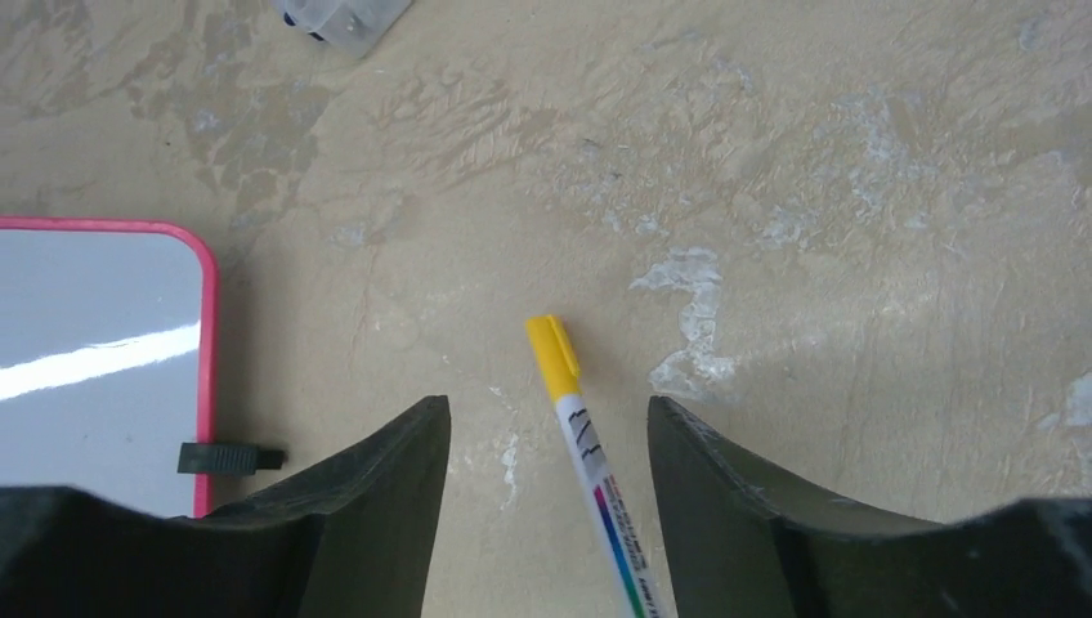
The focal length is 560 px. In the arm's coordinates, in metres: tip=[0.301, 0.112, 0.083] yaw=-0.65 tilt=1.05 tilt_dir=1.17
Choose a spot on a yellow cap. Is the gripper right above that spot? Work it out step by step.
Yellow cap: pixel (559, 366)
Going straight down, the gripper lands at: (623, 417)
Gap right in the picture: about -0.018 m
Gap up in the picture: about 0.019 m
Picture right, in the arm's axes = (cos(yaw), sin(yaw)) = (cos(-0.65), sin(-0.65)) = (0.796, -0.605)
Picture up, in the arm's axes = (-sin(yaw), cos(yaw)) = (0.605, 0.796)
Move = gap right * picture right + gap up * picture up = -0.018 * (0.796, -0.605) + 0.019 * (0.605, 0.796) = (-0.003, 0.026) m
Goal = tip + move = (0.301, 0.112) + (-0.003, 0.026) = (0.298, 0.138) m
Distance to move = sqrt((-0.003)^2 + 0.026^2) = 0.026 m
Lined up (within 0.02 m)? 0.026 >= 0.02, so no
